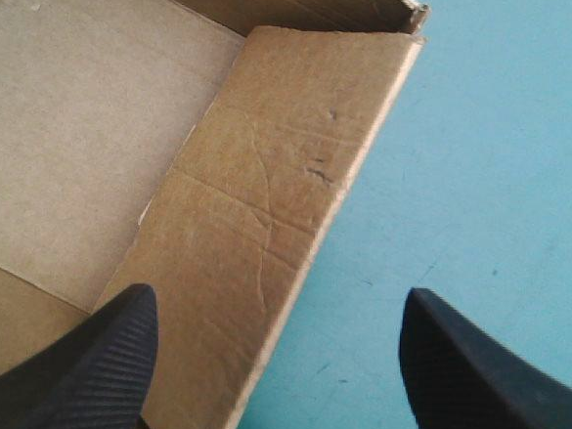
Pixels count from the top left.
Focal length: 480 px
From the camera's viewpoint, the farther of the spot at pixel (105, 376) and the spot at pixel (516, 193) is the spot at pixel (516, 193).
A string stretched from the spot at pixel (105, 376) to the spot at pixel (384, 413) would measure 0.212 metres.
From where the picture was taken, the spot at pixel (539, 27) is about 0.295 metres away.
The spot at pixel (110, 199) has a depth from the camera of 0.264 metres.
The range from the camera to the spot at pixel (384, 413) is 0.268 metres.
